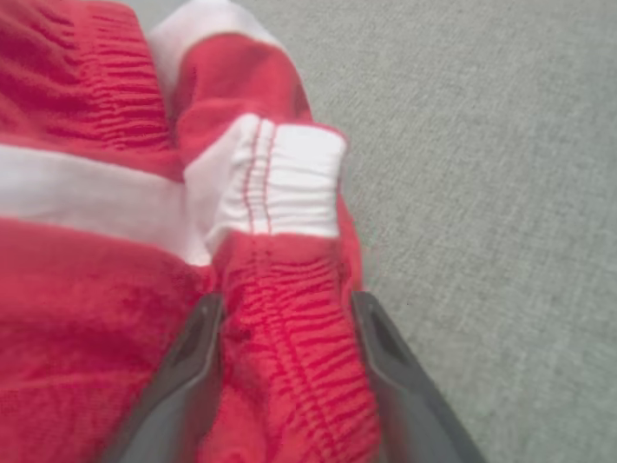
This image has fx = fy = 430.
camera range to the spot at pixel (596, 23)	181 millimeters
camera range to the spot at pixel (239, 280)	82 millimeters
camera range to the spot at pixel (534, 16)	189 millimeters
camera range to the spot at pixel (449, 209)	126 millimeters
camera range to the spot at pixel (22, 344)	64 millimeters
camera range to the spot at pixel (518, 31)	183 millimeters
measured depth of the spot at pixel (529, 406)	90 millimeters
